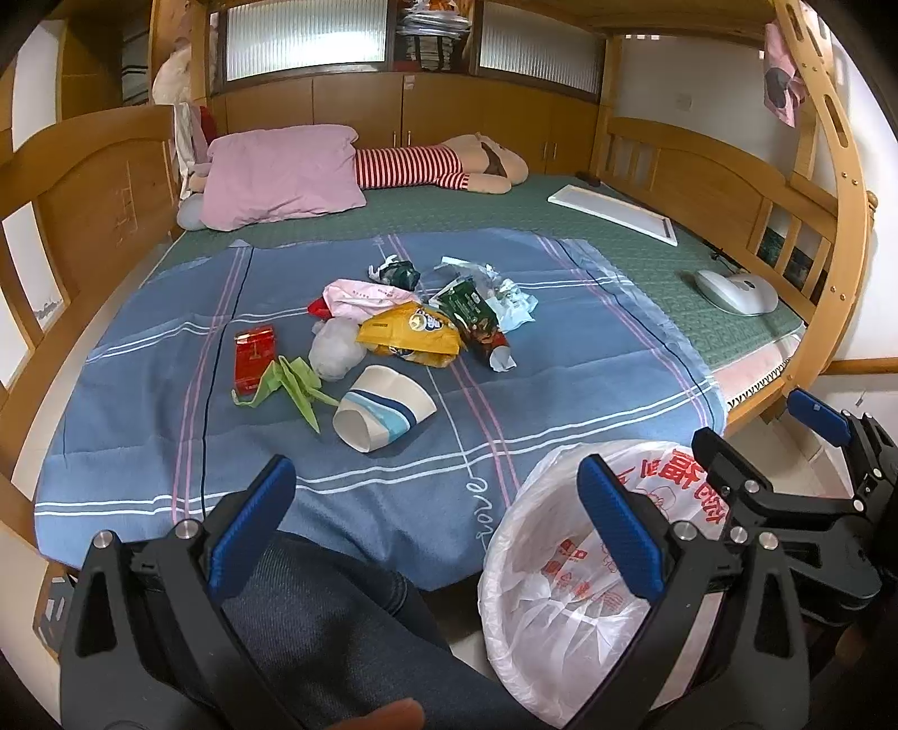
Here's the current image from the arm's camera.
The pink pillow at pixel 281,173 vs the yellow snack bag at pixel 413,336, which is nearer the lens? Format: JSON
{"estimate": "yellow snack bag"}

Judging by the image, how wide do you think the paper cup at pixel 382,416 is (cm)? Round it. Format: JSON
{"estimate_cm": 7}

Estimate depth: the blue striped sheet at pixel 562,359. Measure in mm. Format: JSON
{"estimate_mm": 451}

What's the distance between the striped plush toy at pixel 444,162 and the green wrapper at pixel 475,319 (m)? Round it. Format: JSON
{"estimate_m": 0.91}

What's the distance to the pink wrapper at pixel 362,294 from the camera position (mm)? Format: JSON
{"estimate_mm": 446}

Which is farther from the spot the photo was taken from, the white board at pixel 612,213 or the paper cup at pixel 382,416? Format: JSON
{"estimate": "white board"}

